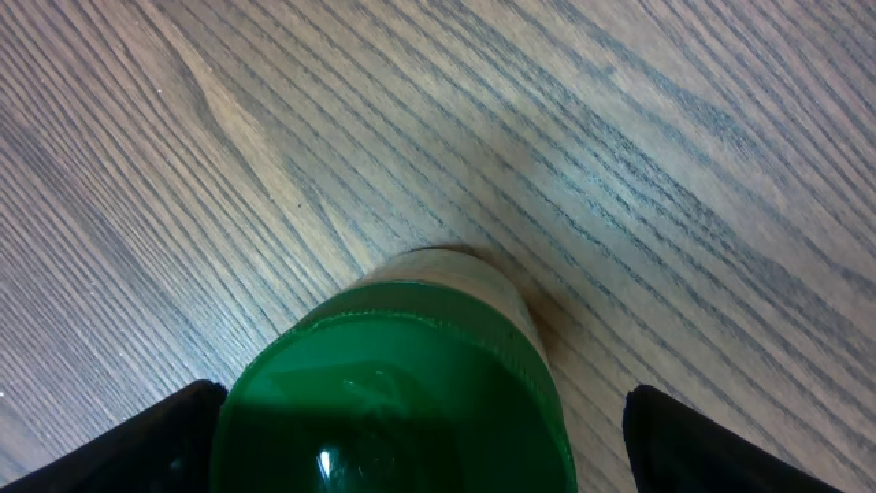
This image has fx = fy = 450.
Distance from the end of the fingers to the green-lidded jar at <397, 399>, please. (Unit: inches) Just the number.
1.1

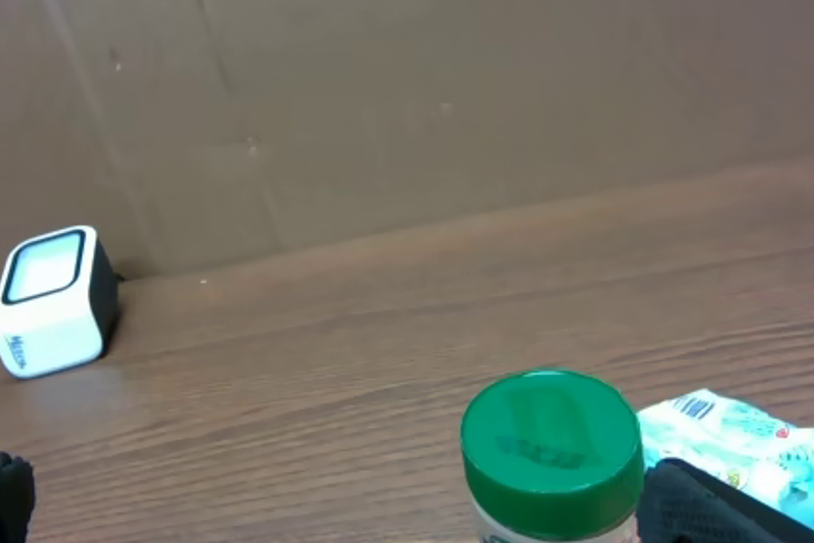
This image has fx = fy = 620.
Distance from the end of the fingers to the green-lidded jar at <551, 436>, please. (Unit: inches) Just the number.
6.0

